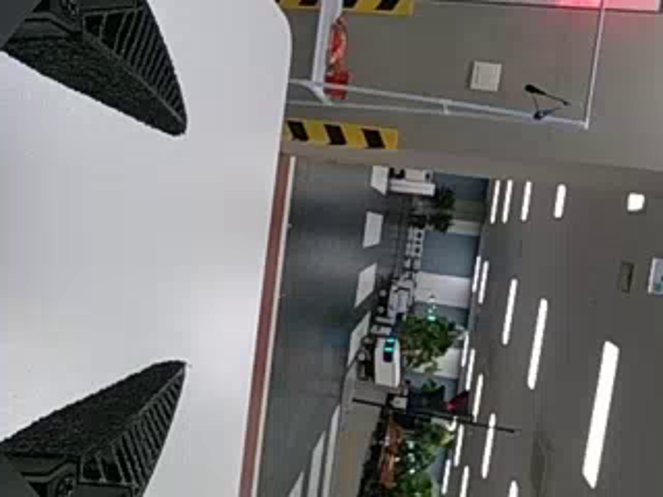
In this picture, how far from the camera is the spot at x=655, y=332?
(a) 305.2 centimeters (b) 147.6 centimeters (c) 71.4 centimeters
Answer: a
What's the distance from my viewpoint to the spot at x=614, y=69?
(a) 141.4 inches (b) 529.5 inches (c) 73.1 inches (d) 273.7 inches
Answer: c
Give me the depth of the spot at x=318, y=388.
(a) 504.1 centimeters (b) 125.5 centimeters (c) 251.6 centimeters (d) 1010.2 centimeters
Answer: a
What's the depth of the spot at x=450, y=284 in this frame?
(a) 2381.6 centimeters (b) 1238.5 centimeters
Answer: b
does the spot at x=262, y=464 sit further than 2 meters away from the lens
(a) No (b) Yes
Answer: b
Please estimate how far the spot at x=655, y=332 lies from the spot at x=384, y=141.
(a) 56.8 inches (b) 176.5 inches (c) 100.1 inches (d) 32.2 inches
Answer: c
